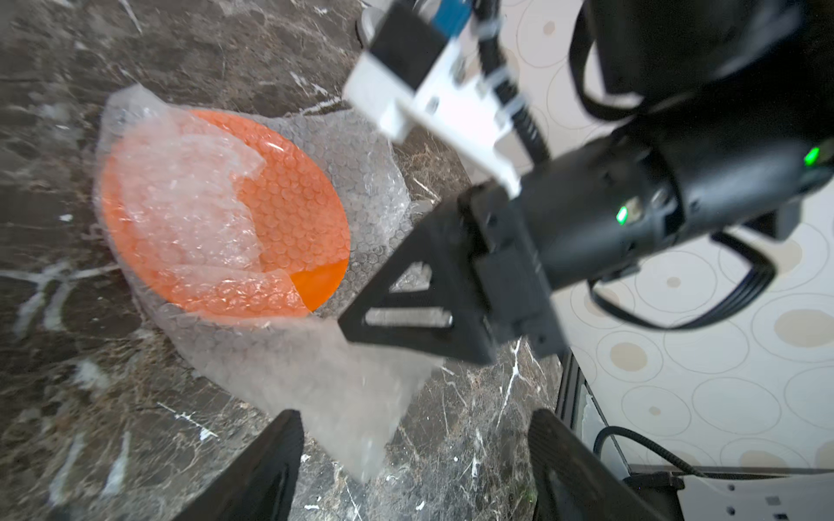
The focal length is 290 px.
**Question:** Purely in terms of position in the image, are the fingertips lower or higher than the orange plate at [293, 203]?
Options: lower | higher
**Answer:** lower

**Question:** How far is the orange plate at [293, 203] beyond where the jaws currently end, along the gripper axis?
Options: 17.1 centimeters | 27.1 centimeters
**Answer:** 17.1 centimeters

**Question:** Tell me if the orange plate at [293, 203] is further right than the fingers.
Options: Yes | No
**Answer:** No

